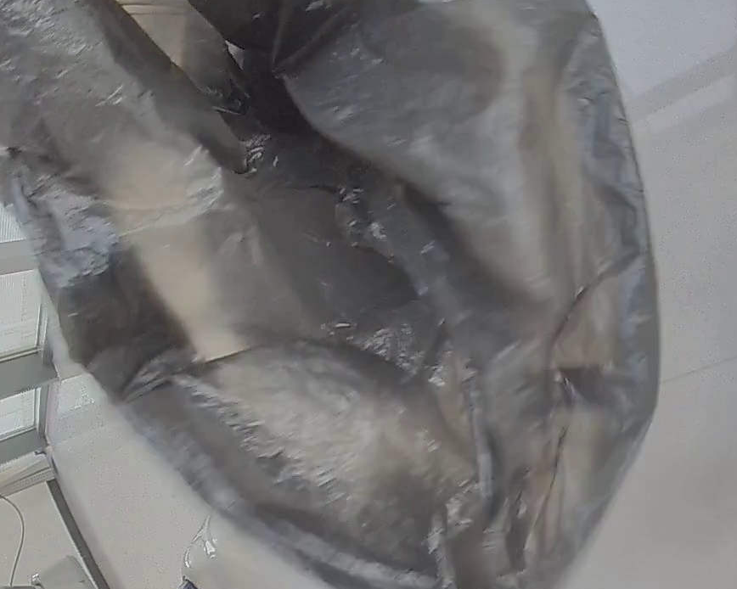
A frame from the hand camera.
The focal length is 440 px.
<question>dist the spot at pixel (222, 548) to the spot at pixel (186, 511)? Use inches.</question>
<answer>Around 29.3 inches.</answer>
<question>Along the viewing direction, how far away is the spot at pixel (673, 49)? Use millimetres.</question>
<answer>I'd say 284 millimetres.</answer>
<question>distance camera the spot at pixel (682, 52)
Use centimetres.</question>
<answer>Roughly 27.9 centimetres from the viewpoint.</answer>
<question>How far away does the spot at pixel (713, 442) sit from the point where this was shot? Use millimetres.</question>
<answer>280 millimetres from the camera.</answer>
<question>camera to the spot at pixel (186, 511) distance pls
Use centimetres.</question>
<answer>I'd estimate 100.6 centimetres.</answer>
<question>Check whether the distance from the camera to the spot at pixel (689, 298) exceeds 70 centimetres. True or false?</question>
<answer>false</answer>
